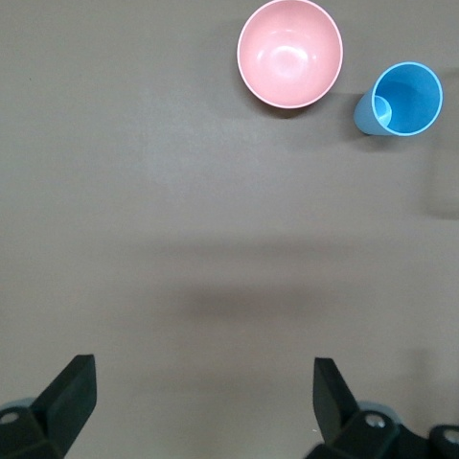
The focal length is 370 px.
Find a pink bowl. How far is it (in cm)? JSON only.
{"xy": [290, 46], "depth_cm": 50.2}
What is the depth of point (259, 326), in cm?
57.2
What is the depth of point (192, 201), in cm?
54.6
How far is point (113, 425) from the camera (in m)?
0.59
